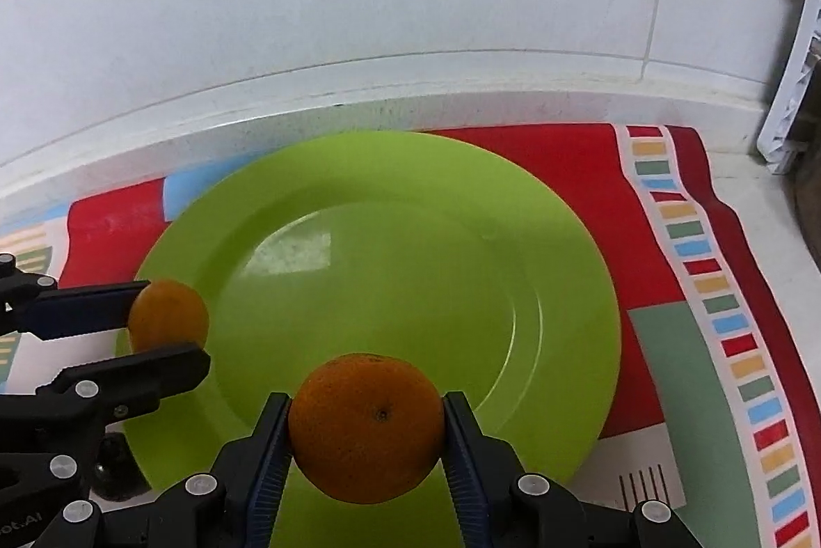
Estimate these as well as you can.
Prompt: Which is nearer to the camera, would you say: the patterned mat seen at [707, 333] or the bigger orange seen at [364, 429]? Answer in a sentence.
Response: That's the bigger orange.

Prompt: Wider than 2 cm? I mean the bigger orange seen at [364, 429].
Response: yes

